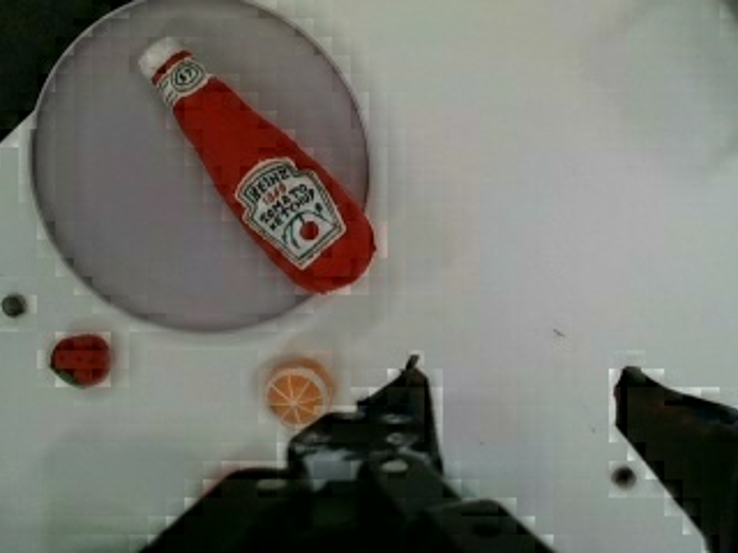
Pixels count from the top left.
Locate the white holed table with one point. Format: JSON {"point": [582, 208]}
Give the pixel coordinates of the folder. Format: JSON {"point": null}
